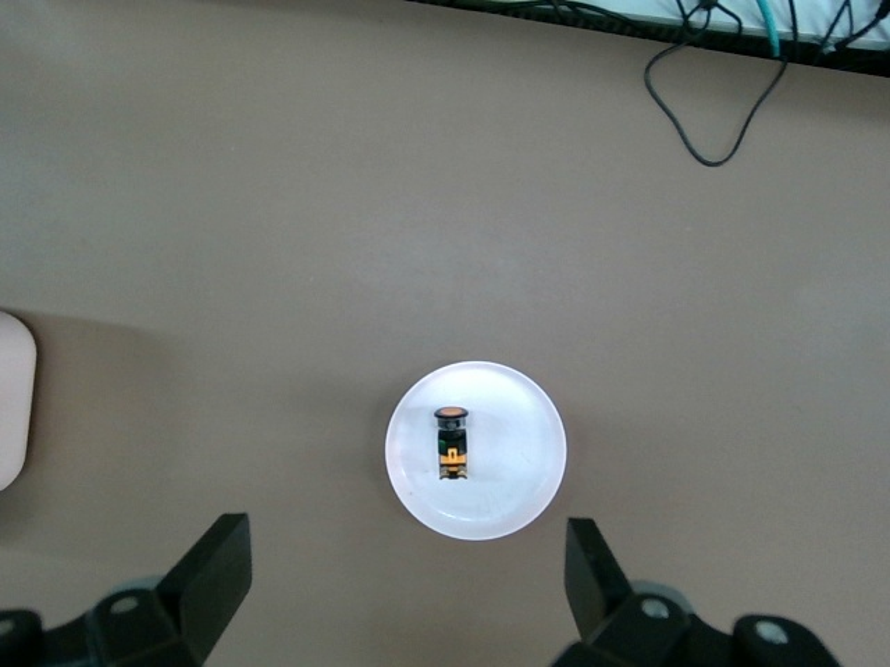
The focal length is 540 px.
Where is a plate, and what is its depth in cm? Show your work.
Pixel: (515, 424)
Edge pixels: (385, 450), (565, 450)
Size in pixels = 565 - 385 = 180 px
Actual size: about 18.5 cm
Depth = focal length * actual size / size in pixels = 540 * 18.5 / 180 = 55.5 cm
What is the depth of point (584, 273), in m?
0.562
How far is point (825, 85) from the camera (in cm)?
55.2
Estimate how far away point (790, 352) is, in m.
0.559
